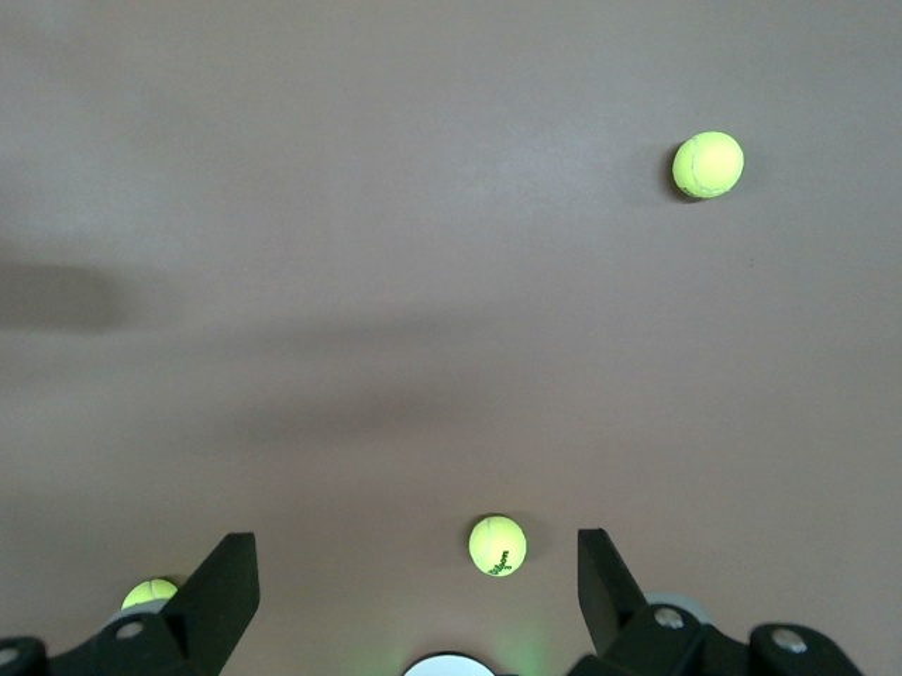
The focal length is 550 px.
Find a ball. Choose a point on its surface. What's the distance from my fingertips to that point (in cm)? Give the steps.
Where the fingertips would meet: at (418, 538), depth ~ 16.4 cm
Ball: at (709, 162), depth ~ 53.9 cm
Forward = object depth - fingertip depth = 53.9 - 16.4 = 37.5 cm
Right of the fingertips ~ 26.5 cm
Down from the fingertips ~ -23.7 cm
Distance = sqrt(forward**2 + right**2 + down**2) = sqrt(37.5**2 + 26.5**2 + (-23.7)**2) = 51.7 cm
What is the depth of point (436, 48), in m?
0.577
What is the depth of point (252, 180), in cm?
61.0
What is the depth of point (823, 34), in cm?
56.3
